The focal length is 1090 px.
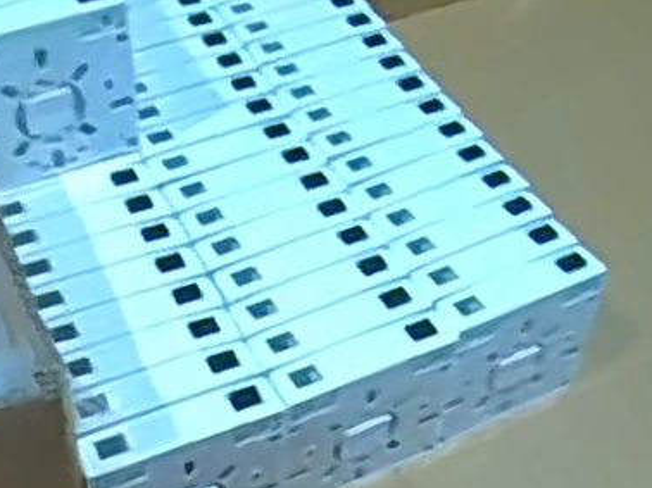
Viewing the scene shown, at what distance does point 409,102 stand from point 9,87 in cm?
21.9

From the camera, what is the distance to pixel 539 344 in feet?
1.740

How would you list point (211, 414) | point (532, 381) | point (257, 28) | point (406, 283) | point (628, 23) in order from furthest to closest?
point (628, 23) > point (257, 28) > point (532, 381) > point (406, 283) > point (211, 414)

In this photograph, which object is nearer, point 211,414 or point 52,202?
point 211,414

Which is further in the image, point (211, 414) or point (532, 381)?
point (532, 381)

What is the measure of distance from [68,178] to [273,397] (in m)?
0.171

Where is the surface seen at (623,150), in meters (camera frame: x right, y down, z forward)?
(0.280, -0.087, 1.050)

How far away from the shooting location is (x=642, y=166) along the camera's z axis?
1047 millimetres

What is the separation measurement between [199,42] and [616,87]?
0.506 metres

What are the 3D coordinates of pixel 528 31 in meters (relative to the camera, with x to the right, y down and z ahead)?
(0.185, -0.194, 1.020)

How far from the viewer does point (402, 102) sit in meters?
0.600

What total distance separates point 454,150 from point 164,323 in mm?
188

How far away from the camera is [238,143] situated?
566mm

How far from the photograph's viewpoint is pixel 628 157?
105.3 cm

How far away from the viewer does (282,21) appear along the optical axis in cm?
64.4

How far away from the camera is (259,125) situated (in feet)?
1.897

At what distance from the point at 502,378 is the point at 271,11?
10.31 inches

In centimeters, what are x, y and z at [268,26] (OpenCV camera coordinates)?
(-3.4, -12.7, 63.9)

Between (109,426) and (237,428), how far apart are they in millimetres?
52

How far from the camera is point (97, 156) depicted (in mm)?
544

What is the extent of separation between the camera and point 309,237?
1.708 feet

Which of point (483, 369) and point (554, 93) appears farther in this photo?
point (554, 93)

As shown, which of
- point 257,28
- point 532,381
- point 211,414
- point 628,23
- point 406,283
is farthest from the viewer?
point 628,23
